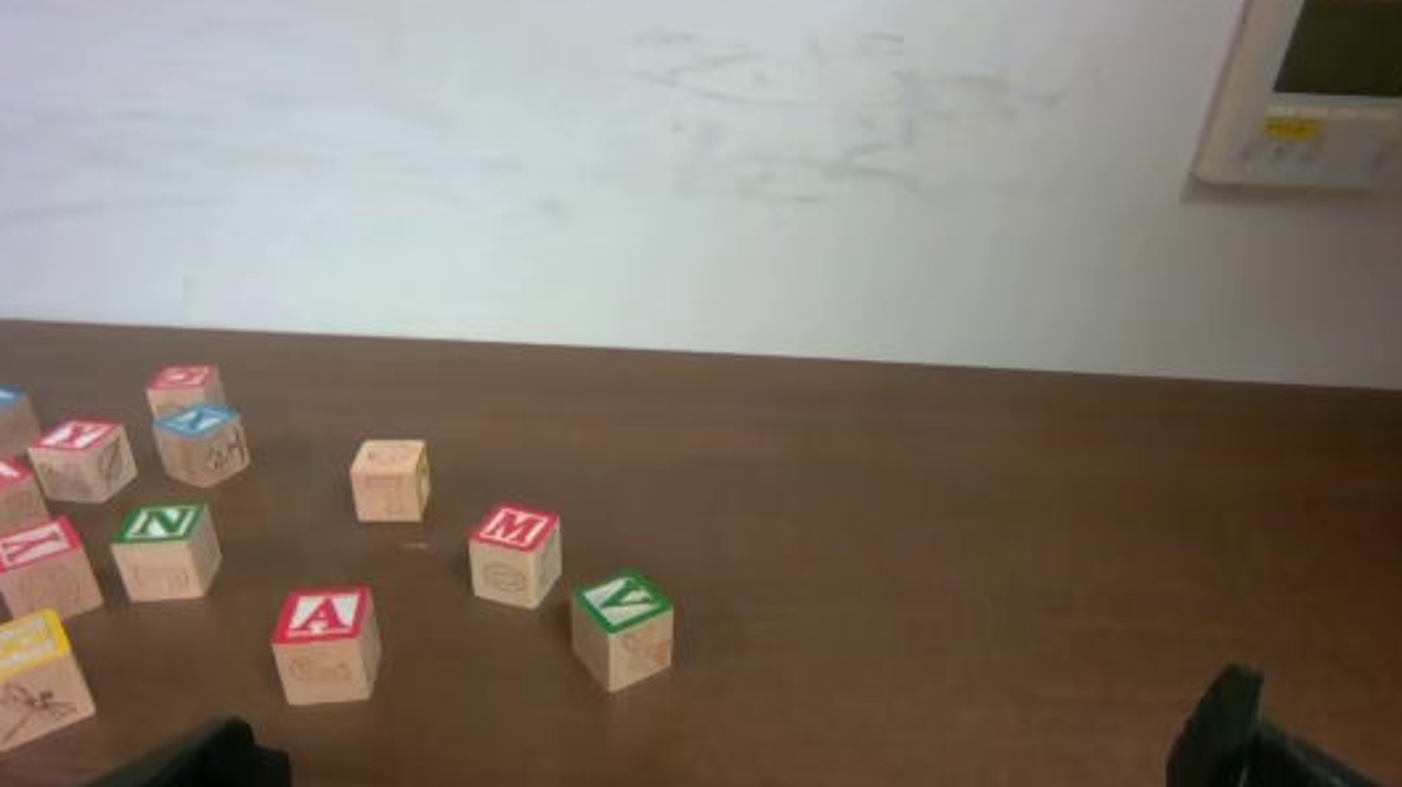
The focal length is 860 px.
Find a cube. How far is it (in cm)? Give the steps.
Position in the image: (22, 682)
Endpoints: (1, 626), (44, 734)
Size in the image = sqrt((44 - 1)^2 + (734 - 626)^2) = 116 px
Actual size: about 4.1 cm
Distance = focal length * actual size / size in the image = 860 * 4.1 / 116 = 30.4 cm
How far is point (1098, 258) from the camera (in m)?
0.59
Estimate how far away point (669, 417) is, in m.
0.54
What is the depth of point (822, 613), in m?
0.38
